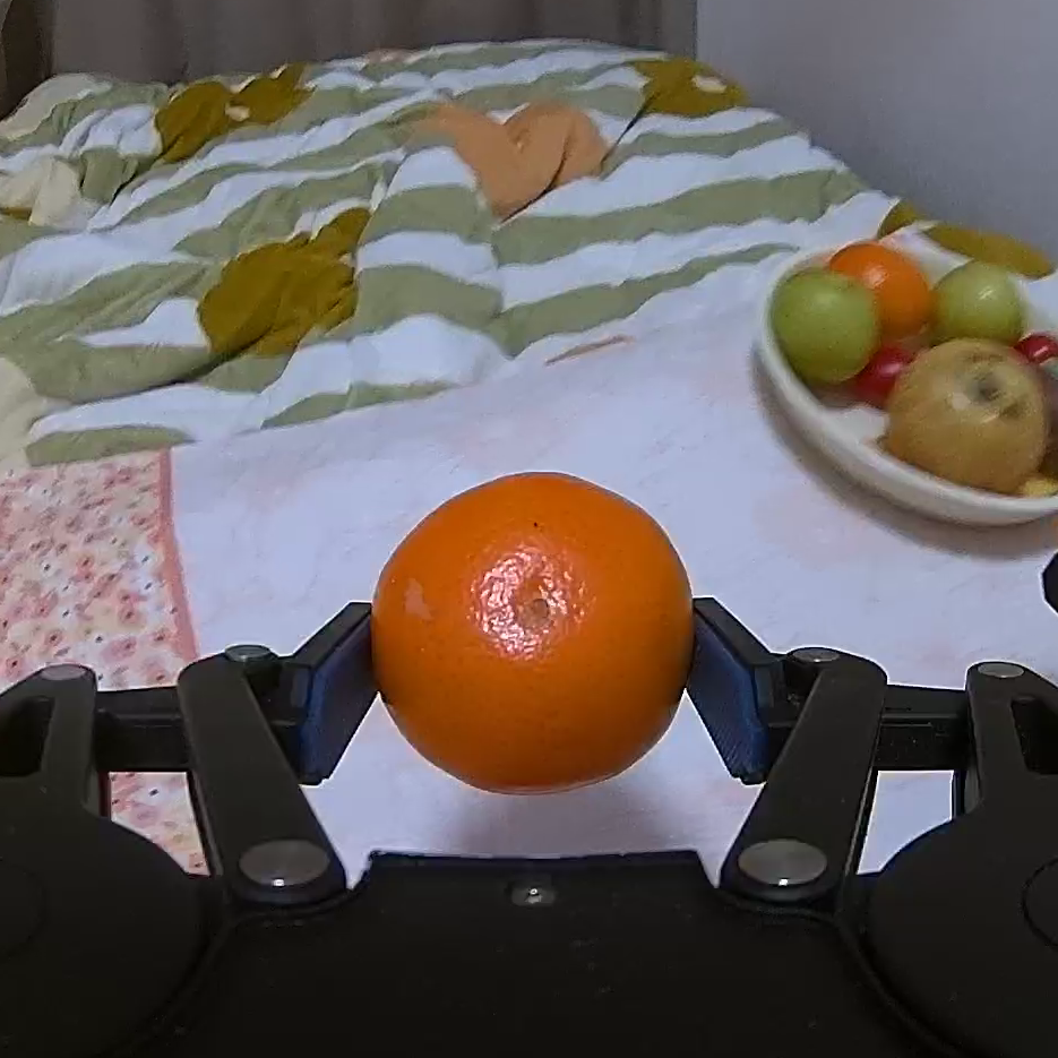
What's the grasp width for the large orange at pixel (530, 621)?
Answer:
around 5.2 cm
As seen in the photo, which lies farther from the camera: the large orange at pixel (530, 621) or the small red fruit at pixel (869, 377)?
Answer:
the small red fruit
What is the direct line distance between the small red fruit at pixel (869, 377) and the large orange at pixel (530, 621)?
Answer:
around 29.9 cm
I want to know how far the green apple at pixel (825, 316) is from the camera.
Answer:
around 35.4 cm
